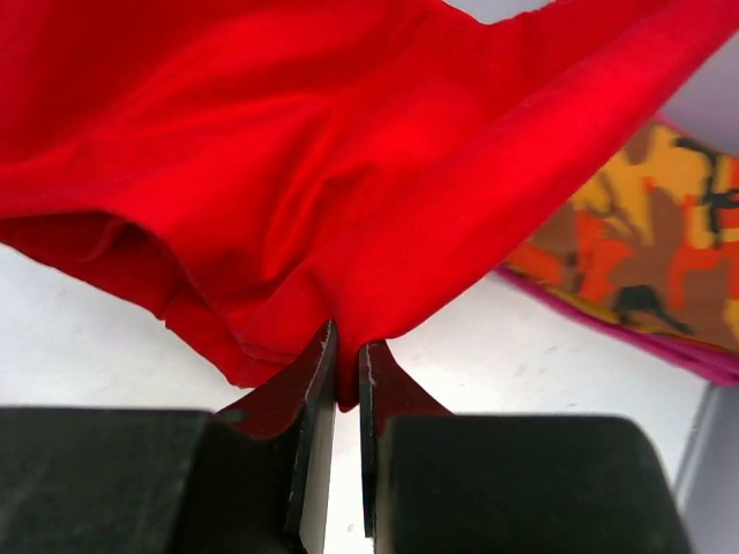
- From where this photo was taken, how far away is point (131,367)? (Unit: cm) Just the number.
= 45.3
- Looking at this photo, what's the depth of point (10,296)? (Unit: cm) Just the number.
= 46.4
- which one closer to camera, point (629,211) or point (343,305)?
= point (343,305)
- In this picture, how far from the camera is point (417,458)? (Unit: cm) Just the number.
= 3.5
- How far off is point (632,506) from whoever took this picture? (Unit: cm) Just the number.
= 3.0
